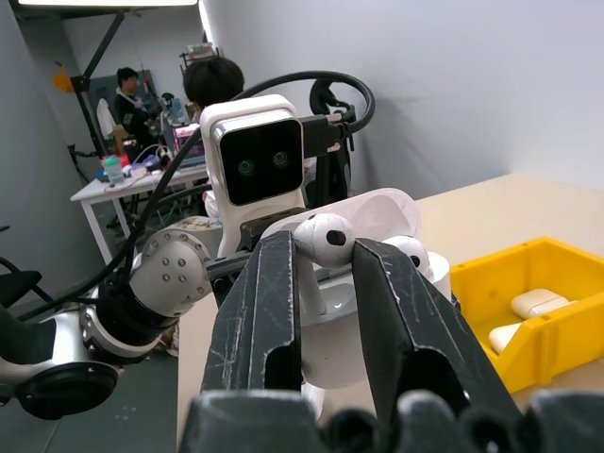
- Give the depth of the earbud at 326,241 relative to the camera. Reply in plain English.
- Approximately 9.6 centimetres.
- Give the depth of point 313,150 relative to the camera. Reply in plain English.
- Approximately 20.1 centimetres.
- Give the depth of point 545,372 relative to the camera. Reply in plain English.
- Approximately 30.9 centimetres.
- Give the depth of point 397,397 relative to the camera. Reply in plain English.
- Approximately 6.5 centimetres.
- Give the depth of point 124,338 relative to the camera. Reply in plain English.
- Approximately 29.1 centimetres.
- Give the depth of point 568,366 relative to the camera. Reply in plain English.
- Approximately 32.1 centimetres.
- Point 184,334: less than 28 centimetres from camera?
- No.
